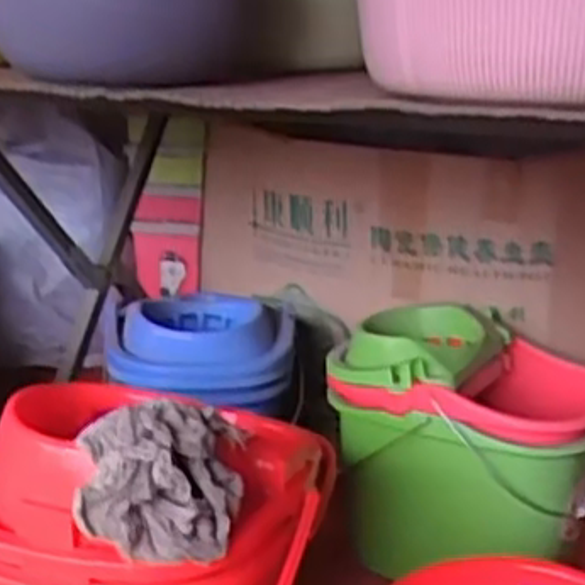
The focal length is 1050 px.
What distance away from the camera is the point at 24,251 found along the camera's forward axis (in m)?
2.070

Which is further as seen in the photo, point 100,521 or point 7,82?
point 7,82

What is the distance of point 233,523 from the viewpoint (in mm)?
823

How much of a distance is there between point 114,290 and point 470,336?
58.3cm

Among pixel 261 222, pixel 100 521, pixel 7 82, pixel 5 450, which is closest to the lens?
pixel 100 521

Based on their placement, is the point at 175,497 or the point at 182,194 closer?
the point at 175,497

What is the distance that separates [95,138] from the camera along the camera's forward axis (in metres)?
1.996

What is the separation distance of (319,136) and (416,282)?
259 mm

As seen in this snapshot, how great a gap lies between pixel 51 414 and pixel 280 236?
67.4cm

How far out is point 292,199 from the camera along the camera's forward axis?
1503 millimetres

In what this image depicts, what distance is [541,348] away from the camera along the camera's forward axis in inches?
57.20

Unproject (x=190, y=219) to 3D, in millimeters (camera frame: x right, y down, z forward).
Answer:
(-196, -140, 2027)

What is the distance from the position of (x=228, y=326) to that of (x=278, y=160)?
257 mm

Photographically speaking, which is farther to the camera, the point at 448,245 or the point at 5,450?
the point at 448,245

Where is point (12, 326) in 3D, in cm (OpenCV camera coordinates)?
(-54.9, 6.6, 203.6)

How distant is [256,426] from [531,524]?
391 millimetres

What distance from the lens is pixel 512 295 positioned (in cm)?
144.0

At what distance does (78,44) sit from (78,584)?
54.3cm

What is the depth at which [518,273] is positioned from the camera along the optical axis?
4.678 feet

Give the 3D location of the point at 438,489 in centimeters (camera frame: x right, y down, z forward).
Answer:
(17.9, 24.1, 127.4)

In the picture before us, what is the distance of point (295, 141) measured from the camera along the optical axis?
144.8cm

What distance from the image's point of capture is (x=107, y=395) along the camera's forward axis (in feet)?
3.124

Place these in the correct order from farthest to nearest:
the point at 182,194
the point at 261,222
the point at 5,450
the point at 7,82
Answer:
the point at 182,194 > the point at 261,222 > the point at 7,82 > the point at 5,450
